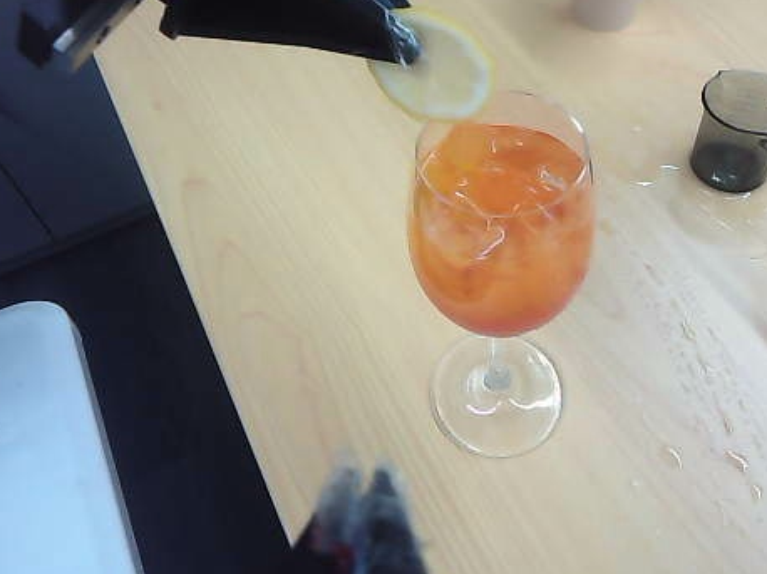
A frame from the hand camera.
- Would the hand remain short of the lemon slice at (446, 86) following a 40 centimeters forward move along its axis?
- no
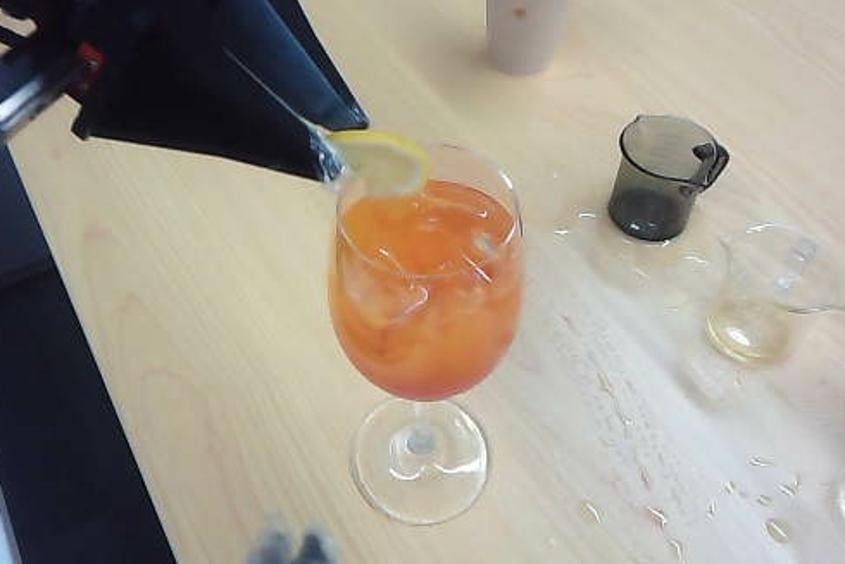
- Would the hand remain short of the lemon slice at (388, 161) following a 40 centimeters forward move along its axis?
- no
